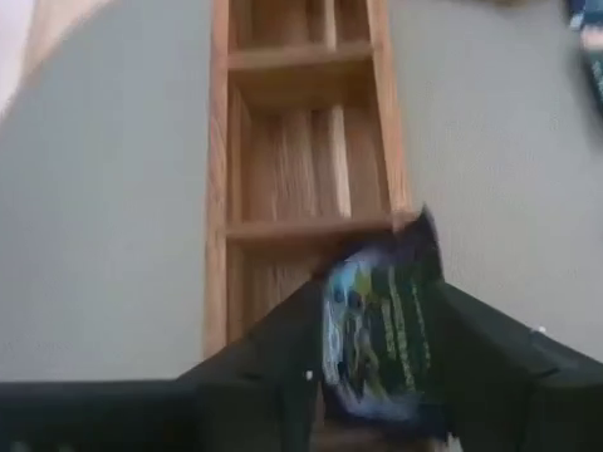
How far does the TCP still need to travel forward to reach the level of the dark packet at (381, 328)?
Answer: 0.015 metres
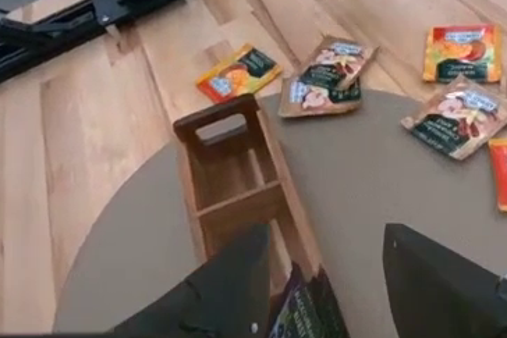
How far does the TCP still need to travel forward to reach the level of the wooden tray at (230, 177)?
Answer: 0.260 metres
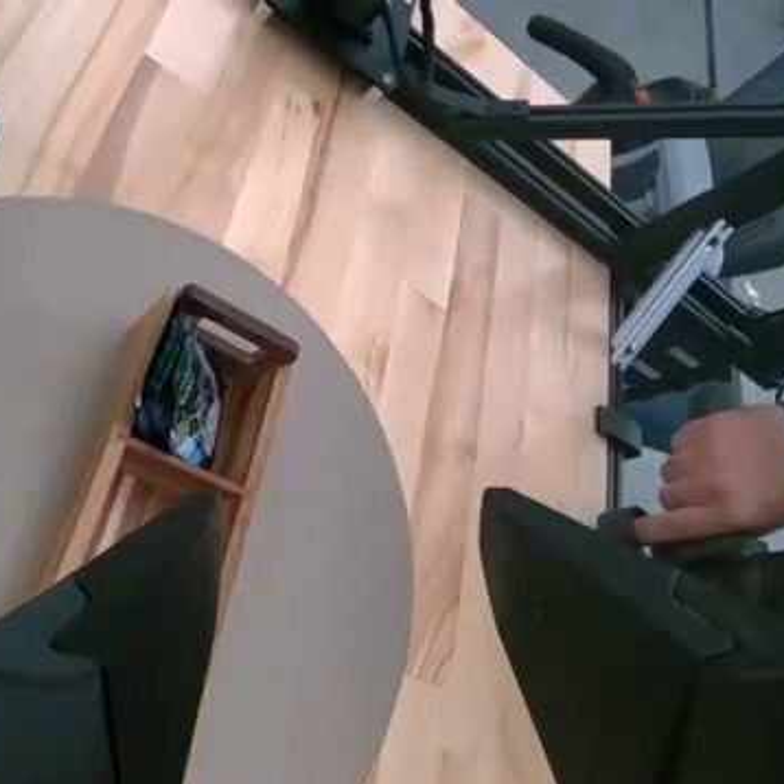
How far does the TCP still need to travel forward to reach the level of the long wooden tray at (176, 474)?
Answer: 0.216 metres
